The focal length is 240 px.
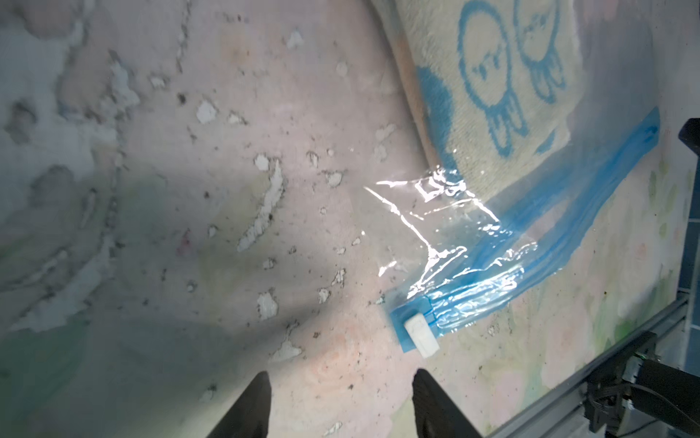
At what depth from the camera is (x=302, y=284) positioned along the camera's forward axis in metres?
0.118

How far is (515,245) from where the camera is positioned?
191mm

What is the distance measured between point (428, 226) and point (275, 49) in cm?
11.4

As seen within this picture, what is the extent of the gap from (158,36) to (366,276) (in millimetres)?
125

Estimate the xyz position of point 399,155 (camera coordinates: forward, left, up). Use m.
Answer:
(0.133, -0.031, 0.040)

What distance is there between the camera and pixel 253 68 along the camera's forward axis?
0.324 ft

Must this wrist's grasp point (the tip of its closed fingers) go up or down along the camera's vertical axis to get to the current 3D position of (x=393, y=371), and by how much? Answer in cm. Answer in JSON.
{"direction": "down", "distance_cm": 2.7}

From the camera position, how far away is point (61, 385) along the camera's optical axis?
8.3 centimetres

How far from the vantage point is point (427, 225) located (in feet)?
0.482

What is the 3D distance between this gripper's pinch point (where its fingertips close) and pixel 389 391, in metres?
0.072

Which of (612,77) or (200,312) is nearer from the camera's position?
(200,312)

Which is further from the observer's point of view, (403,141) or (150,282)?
(403,141)

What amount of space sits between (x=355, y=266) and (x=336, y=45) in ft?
0.324

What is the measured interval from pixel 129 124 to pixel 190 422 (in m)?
0.110

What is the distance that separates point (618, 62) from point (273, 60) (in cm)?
32.9

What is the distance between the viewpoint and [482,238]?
17.0 centimetres

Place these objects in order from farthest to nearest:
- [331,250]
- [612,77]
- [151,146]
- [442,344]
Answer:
[612,77] → [442,344] → [331,250] → [151,146]

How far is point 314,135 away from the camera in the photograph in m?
0.113

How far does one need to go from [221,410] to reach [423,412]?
0.278ft

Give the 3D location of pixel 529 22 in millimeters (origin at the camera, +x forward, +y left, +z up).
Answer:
(136, -104, 110)

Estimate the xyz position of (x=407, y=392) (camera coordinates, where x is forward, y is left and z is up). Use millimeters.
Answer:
(156, -42, -94)

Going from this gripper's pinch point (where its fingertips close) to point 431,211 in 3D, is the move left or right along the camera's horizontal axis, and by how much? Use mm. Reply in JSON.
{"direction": "right", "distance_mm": 53}

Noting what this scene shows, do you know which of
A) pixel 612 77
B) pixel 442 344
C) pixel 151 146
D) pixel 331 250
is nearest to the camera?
pixel 151 146

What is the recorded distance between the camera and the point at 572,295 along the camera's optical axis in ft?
0.815

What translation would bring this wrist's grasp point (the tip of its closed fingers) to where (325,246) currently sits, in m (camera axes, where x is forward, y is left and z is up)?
(0.025, 0.008, 0.045)

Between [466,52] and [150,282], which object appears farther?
[466,52]

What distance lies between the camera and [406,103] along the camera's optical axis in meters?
0.130
